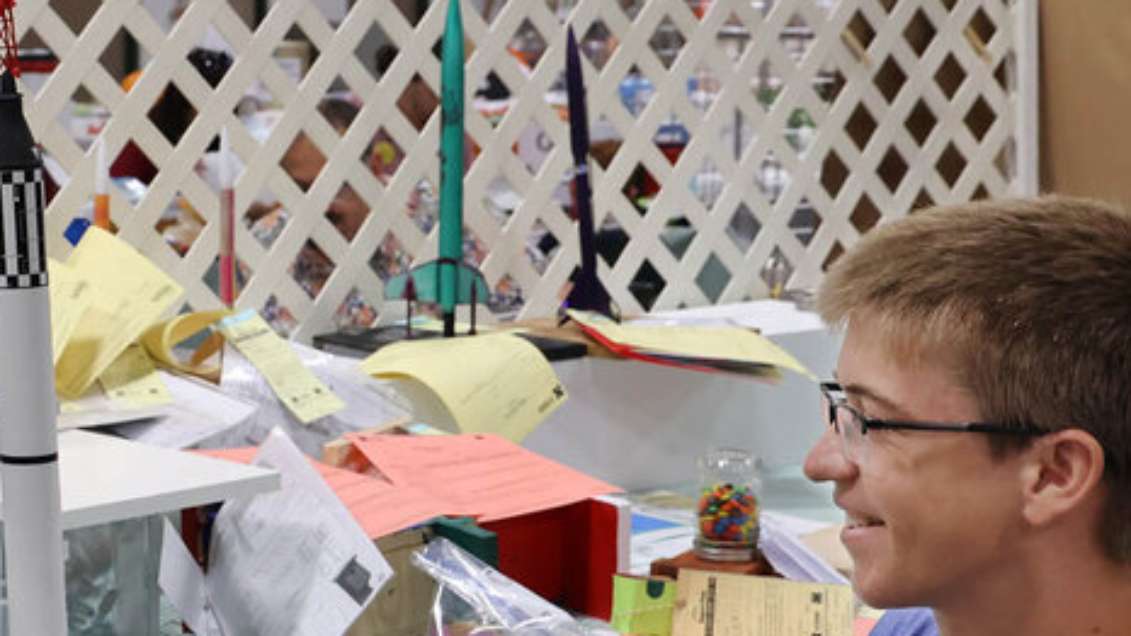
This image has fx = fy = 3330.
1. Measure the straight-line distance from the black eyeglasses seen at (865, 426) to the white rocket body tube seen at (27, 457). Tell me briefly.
I'd say 0.65 meters.
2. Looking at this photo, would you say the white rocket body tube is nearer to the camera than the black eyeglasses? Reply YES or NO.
NO
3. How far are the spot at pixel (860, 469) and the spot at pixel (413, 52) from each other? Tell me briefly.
1.53 meters or so.
